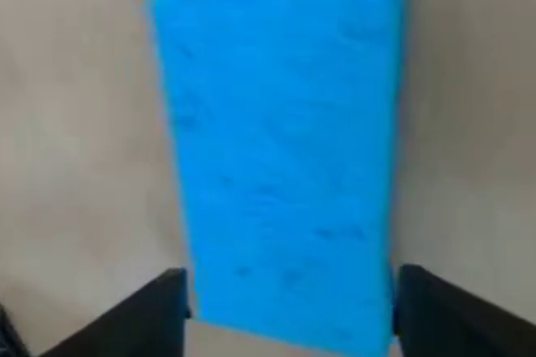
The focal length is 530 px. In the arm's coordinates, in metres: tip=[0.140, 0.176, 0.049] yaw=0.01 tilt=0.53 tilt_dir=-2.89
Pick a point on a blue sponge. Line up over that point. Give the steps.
Blue sponge: at (278, 47)
Spot straight below the gripper: (336, 224)
Offset right in the picture ≈ -0.018 m
Offset up in the picture ≈ 0.041 m
Picture right, in the arm's axes = (cos(yaw), sin(yaw)) = (cos(0.01), sin(0.01)) = (1.000, 0.010)
Picture up, in the arm's axes = (-sin(yaw), cos(yaw)) = (-0.010, 1.000)
Move = offset right · picture right + offset up · picture up = -0.018 · (1.000, 0.010) + 0.041 · (-0.010, 1.000) = (-0.018, 0.041) m
Target = tip + move = (0.140, 0.176) + (-0.018, 0.041) = (0.122, 0.217) m
Length of the move = √((-0.018)² + 0.041²) = 0.045 m
Lined up before moving (within 0.02 m)? 0.045 ≥ 0.02, so no
